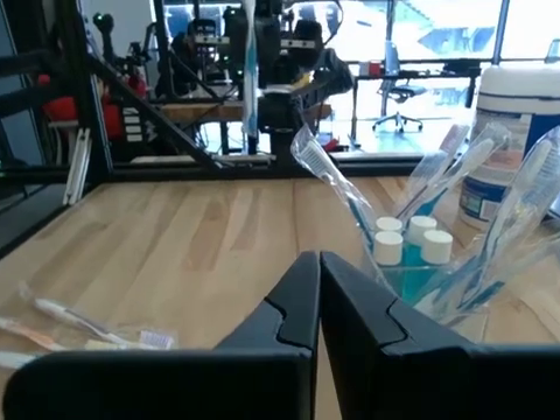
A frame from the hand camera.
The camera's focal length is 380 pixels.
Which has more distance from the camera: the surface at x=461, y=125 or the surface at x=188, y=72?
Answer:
The surface at x=188, y=72.
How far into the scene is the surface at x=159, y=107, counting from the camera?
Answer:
Roughly 1.68 m.
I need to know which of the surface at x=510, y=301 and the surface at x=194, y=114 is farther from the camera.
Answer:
The surface at x=194, y=114.
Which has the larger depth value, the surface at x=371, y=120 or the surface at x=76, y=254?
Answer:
The surface at x=371, y=120.
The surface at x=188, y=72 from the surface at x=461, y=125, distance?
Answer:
Roughly 1.81 m.
